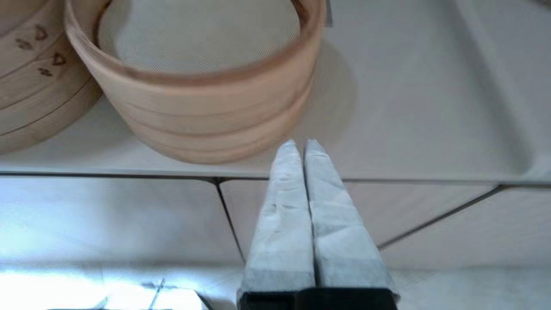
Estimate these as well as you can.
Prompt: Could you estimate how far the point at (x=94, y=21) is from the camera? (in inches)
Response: The camera is 11.1 in from the point at (x=94, y=21).

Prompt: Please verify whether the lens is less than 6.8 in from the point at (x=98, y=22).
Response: Nope

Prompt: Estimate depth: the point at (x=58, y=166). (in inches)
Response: The camera is 12.0 in from the point at (x=58, y=166).

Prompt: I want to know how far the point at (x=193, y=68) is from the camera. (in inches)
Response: Its depth is about 10.5 in.

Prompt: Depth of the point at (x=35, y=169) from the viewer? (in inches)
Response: Roughly 12.0 in from the viewpoint.

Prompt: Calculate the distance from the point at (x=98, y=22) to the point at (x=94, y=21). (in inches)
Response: Close to 0.3 in.

